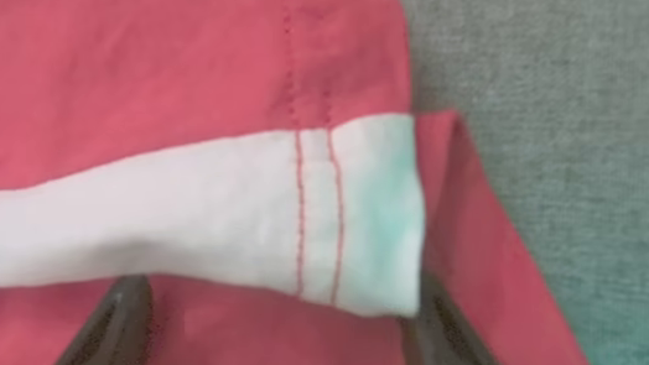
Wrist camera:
**Question:** What's the camera depth reading for the point at 382,260? Use mm.
**Answer:** Approx. 86 millimeters

**Question:** Quick sanity check: the white-striped leg hem near 364,231 more than 50 millimeters out from the camera?
**Answer:** Yes

**Question:** At what distance from the camera does the point at 603,105 appear? Use mm.
**Answer:** Approx. 111 millimeters

**Question:** What's the camera's distance to the point at 229,245? Use mm.
**Answer:** Approx. 87 millimeters

